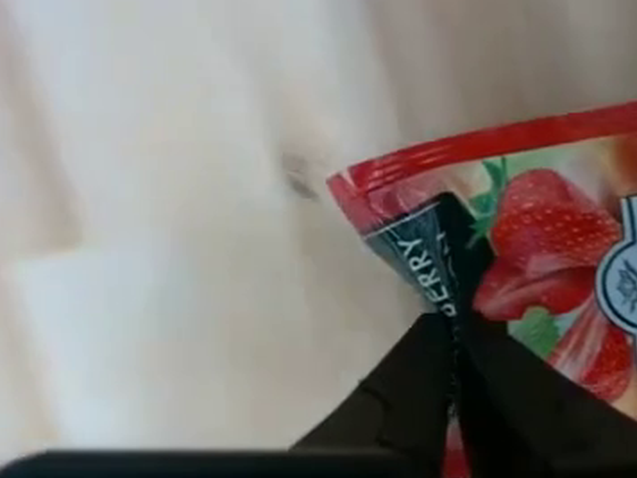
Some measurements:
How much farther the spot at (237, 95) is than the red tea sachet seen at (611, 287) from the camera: 2.2 centimetres.
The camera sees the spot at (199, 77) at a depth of 10.8 centimetres.
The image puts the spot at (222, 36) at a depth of 10.5 centimetres.
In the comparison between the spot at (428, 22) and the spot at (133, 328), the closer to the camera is the spot at (428, 22).
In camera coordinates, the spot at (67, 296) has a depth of 12.4 centimetres.
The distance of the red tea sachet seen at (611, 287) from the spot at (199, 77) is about 7.9 centimetres.
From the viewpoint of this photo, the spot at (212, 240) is 11.2 centimetres away.
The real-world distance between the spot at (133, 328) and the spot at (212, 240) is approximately 2.6 centimetres.
